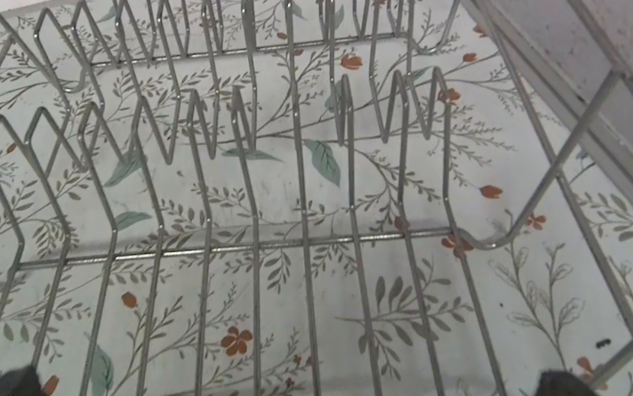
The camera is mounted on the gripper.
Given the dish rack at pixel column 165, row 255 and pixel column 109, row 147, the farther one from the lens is pixel column 109, row 147.
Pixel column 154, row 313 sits 27.7cm from the camera.
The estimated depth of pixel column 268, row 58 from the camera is 38.1cm.
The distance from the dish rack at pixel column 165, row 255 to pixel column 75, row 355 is 6.3cm.
